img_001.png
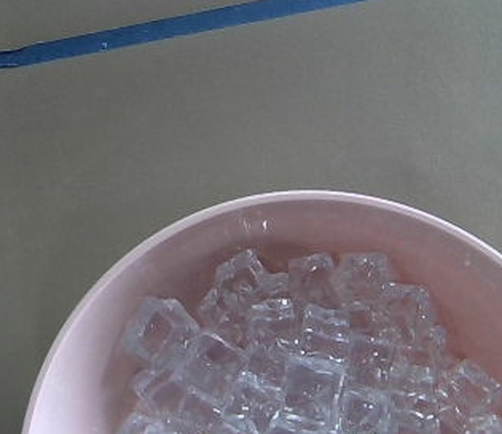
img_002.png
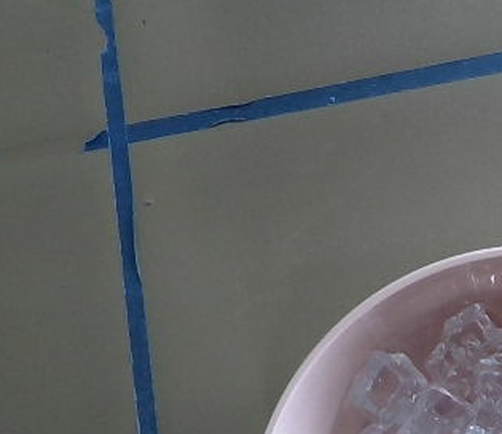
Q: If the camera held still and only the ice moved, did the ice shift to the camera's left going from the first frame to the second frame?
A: no
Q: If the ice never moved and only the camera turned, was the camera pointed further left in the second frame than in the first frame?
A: yes
